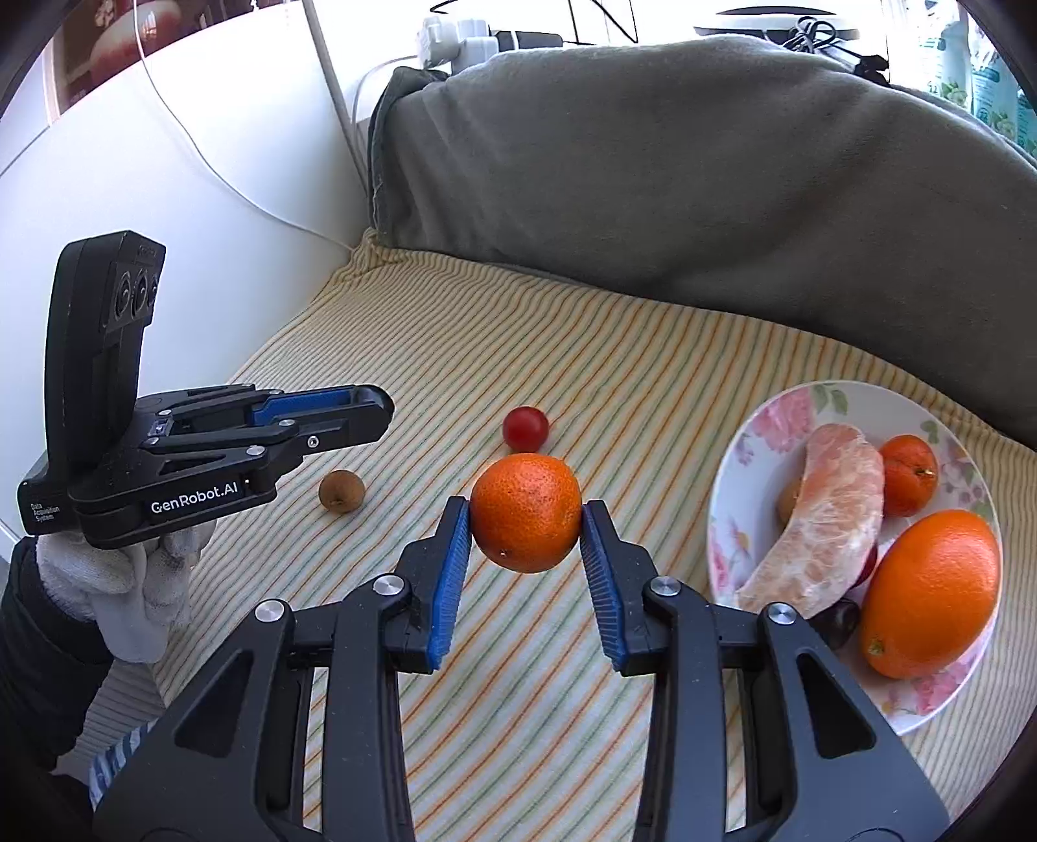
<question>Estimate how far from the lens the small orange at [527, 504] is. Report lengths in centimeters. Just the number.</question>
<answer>10.7</answer>
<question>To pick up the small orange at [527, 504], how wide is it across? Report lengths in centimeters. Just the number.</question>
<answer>3.2</answer>
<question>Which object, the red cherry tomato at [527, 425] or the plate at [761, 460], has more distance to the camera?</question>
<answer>red cherry tomato</answer>
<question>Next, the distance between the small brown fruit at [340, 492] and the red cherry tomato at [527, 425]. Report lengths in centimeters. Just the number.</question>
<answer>11.2</answer>
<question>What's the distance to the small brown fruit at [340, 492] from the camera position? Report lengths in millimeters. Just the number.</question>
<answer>206</answer>
